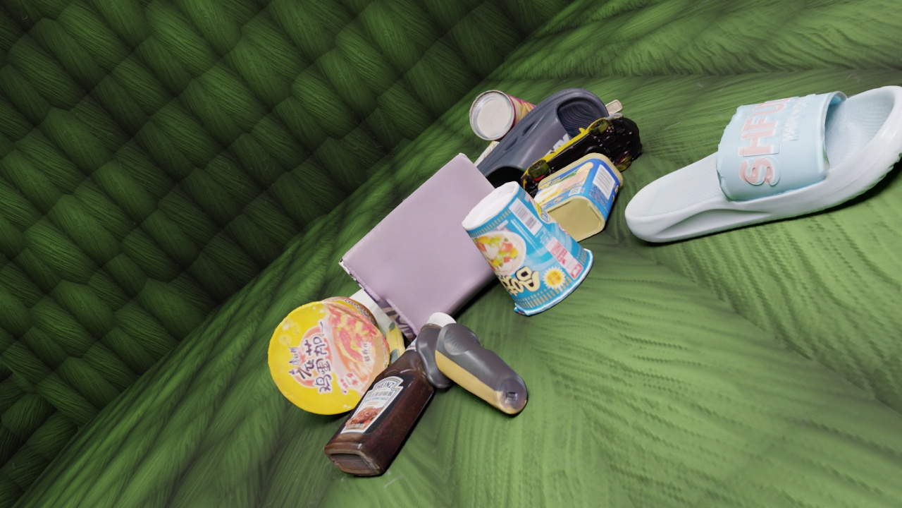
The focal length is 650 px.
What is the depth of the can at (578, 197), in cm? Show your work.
Edge pixels: (612, 162), (556, 221)
Physical span across the line of sight: about 9.2 cm
Span in pixels = sqrt((612 - 556)^2 + (221 - 162)^2) = 81 px
Distance from the camera = focal length * physical span / span in pixels = 650 * 9.2 / 81 = 73.8 cm
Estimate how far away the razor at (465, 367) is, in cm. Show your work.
Edge pixels: (423, 327), (516, 414)
Physical span across the line of sight: about 11.6 cm
Span in pixels = sqrt((516 - 423)^2 + (414 - 327)^2) = 127 px
Distance from the camera = focal length * physical span / span in pixels = 650 * 11.6 / 127 = 59.4 cm
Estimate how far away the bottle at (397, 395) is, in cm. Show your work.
Edge pixels: (454, 320), (339, 470)
Physical span across the line of sight: about 19.5 cm
Span in pixels = sqrt((454 - 339)^2 + (470 - 320)^2) = 189 px
Distance from the camera = focal length * physical span / span in pixels = 650 * 19.5 / 189 = 67.1 cm
